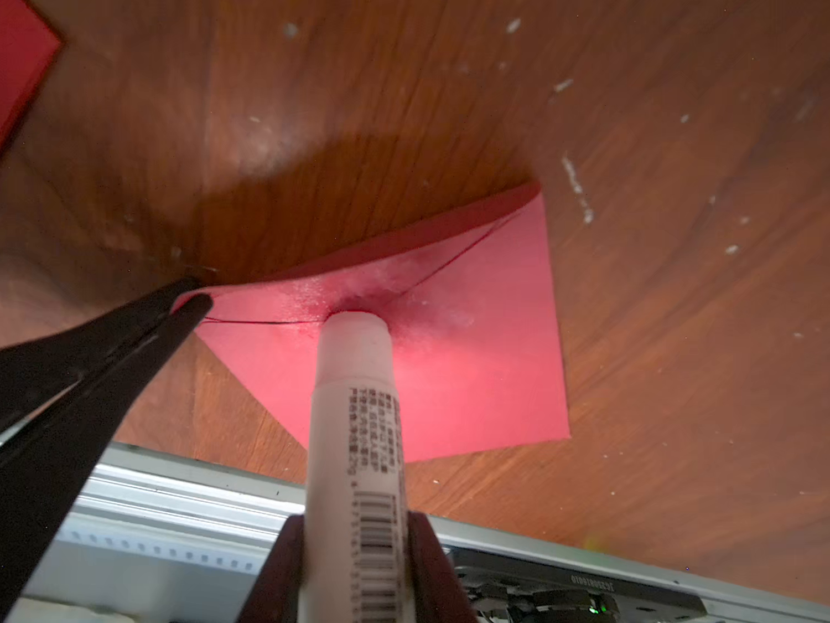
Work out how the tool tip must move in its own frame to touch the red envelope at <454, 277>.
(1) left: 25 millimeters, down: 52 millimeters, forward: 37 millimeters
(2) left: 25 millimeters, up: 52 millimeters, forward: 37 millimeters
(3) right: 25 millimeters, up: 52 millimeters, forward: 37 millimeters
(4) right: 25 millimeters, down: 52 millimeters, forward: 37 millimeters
(3)
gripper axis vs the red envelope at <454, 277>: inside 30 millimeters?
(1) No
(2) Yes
(1)
